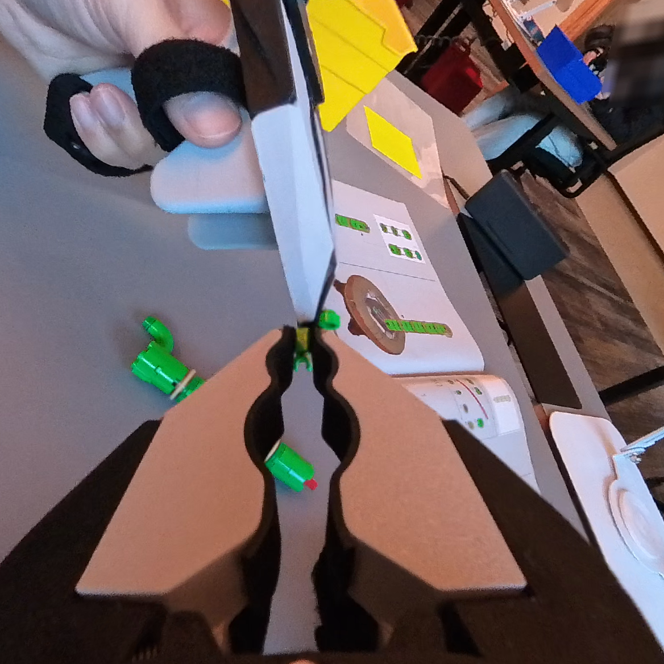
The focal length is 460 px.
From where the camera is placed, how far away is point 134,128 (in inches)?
7.39

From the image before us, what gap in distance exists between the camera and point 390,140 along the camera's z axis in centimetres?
56.0

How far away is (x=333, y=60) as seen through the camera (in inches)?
15.68

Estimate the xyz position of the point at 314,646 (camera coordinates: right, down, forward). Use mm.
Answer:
(-9, 141, 193)

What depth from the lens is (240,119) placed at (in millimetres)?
160

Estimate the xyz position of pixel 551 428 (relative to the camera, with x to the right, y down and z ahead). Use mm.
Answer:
(205, 94, 438)

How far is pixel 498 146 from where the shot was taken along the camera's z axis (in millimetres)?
2551

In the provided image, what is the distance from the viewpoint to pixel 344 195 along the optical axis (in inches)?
16.60

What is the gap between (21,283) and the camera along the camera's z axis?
0.644 ft

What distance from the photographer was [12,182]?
0.220 m

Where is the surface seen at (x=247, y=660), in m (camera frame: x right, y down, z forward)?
(-0.010, 0.038, 0.049)

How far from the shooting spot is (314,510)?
231mm
